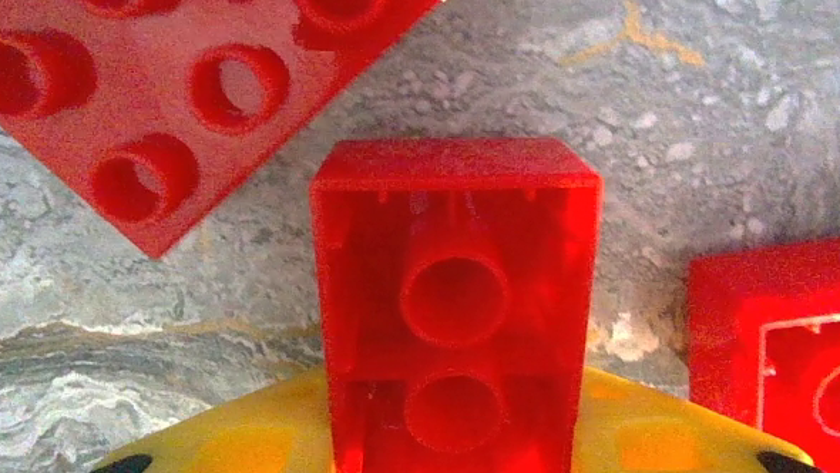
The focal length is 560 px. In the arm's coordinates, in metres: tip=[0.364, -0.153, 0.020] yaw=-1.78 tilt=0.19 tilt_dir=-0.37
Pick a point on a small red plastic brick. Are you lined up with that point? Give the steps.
Small red plastic brick: pixel (456, 275)
Where the gripper would land: (449, 399)
Error right in the image ≈ 0.001 m
Error up in the image ≈ 0.031 m
Image right, in the arm's axes = (cos(yaw), sin(yaw)) = (cos(-1.78), sin(-1.78)) = (-0.208, -0.978)
Image up, in the arm's axes = (-sin(yaw), cos(yaw)) = (0.978, -0.208)
Move = error right × image right + error up × image up = 0.001 × (-0.208, -0.978) + 0.031 × (0.978, -0.208) = (0.030, -0.007) m
New position = tip + move = (0.364, -0.153) + (0.030, -0.007) = (0.394, -0.160) m
Length of the move = √(0.030² + (-0.007)²) = 0.031 m
Lined up (within 0.02 m)? 0.031 ≥ 0.02, so no
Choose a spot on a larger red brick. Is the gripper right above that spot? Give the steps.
Larger red brick: pixel (251, 4)
Where the gripper would land: (449, 399)
Error right in the image ≈ -0.021 m
Error up in the image ≈ 0.061 m
Image right, in the arm's axes = (cos(yaw), sin(yaw)) = (cos(-1.78), sin(-1.78)) = (-0.208, -0.978)
Image up, in the arm's axes = (-sin(yaw), cos(yaw)) = (0.978, -0.208)
Move = error right × image right + error up × image up = -0.021 × (-0.208, -0.978) + 0.061 × (0.978, -0.208) = (0.064, 0.008) m
New position = tip + move = (0.364, -0.153) + (0.064, 0.008) = (0.428, -0.145) m
Length of the move = √(0.064² + 0.008²) = 0.064 m
Lined up (within 0.02 m)? 0.064 ≥ 0.02, so no
